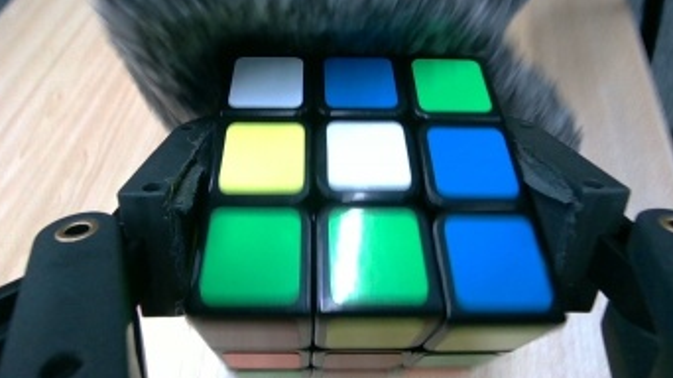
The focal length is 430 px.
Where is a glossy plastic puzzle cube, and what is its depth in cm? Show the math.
Position in the image: (370, 186)
Endpoints: (203, 213), (532, 213)
Apparent size = 532 - 203 = 329 px
True size: about 6.3 cm
Depth = focal length * true size / apparent size = 430 * 6.3 / 329 = 8.2 cm
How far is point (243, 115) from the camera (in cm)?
9.5
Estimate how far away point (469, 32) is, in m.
0.109
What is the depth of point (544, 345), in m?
0.168
